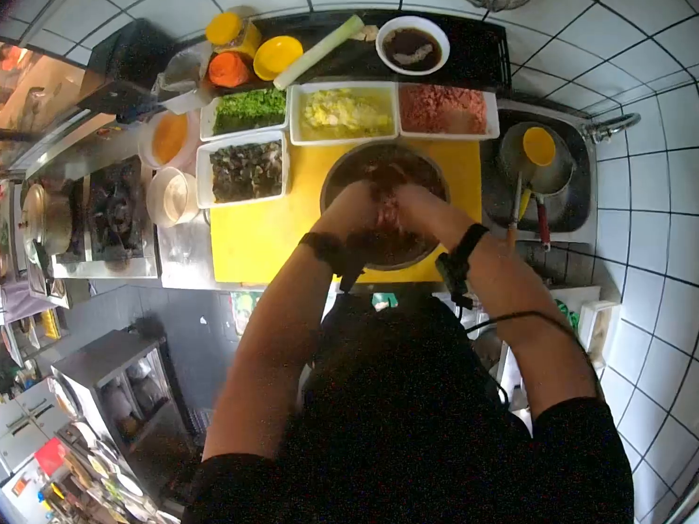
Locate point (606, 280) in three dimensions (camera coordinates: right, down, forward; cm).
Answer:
(73.7, 5.4, 58.6)

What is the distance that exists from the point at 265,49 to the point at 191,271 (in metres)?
0.530

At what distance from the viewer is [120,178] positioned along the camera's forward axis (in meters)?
0.606

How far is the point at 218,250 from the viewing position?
590 mm

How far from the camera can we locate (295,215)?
1.919 feet

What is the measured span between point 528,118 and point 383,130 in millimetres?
450

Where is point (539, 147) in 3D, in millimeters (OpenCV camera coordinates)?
(496, -304, 601)

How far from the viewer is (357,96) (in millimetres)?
498

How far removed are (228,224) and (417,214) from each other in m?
0.382

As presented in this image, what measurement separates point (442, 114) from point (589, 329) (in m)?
0.628

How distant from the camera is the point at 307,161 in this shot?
0.562m

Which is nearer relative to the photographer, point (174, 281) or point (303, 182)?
point (303, 182)

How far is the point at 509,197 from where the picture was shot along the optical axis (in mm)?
609

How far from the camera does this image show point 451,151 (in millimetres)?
491

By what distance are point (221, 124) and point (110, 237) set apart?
1.586ft

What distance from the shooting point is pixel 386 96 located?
19.20 inches

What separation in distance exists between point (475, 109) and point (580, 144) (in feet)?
1.313

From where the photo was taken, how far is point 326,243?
412mm

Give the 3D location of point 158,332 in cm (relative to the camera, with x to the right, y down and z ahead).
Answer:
(-114.3, 41.8, 142.0)
